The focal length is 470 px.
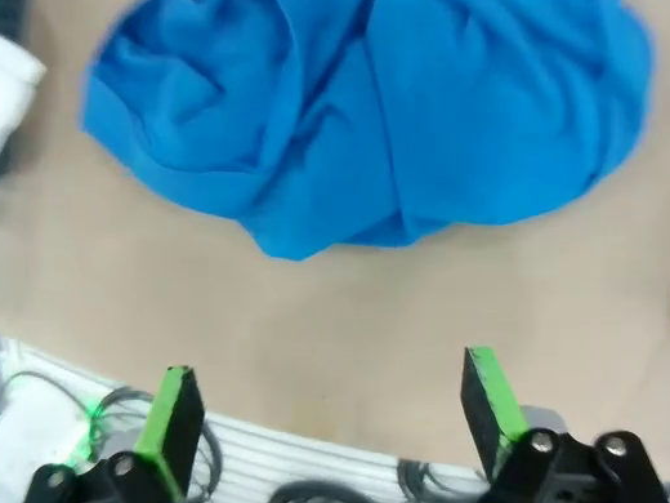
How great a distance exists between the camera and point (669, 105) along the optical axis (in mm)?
257

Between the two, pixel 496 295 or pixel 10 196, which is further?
pixel 10 196

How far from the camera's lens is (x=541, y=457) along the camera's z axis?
8.9cm

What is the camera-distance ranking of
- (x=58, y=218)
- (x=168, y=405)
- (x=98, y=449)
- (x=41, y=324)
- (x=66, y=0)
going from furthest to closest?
(x=98, y=449) > (x=41, y=324) > (x=58, y=218) > (x=66, y=0) > (x=168, y=405)

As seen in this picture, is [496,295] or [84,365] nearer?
[496,295]

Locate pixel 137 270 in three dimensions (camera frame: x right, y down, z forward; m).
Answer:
(-0.164, 0.015, 0.363)

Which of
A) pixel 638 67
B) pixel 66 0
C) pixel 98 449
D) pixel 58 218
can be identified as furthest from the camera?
pixel 98 449

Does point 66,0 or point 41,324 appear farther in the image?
point 41,324

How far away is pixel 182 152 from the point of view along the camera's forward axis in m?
0.259

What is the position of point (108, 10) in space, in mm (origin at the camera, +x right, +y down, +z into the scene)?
(-174, -182, 294)

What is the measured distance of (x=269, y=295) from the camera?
1.153 feet

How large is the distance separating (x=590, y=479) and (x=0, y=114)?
15.11 inches

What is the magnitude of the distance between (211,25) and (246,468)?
1.902 ft

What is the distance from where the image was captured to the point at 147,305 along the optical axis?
0.373 metres

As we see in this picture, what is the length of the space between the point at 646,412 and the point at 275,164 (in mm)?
378

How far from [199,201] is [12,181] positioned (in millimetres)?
232

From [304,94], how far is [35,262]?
0.312 m

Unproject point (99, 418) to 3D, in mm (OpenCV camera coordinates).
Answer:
(-355, 250, 612)

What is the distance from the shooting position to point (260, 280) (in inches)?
13.71

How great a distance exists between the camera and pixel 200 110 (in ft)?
0.828

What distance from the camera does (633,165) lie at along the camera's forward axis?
0.277 metres

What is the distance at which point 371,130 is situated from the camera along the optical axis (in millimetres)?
264

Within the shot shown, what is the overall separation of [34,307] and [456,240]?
401 mm
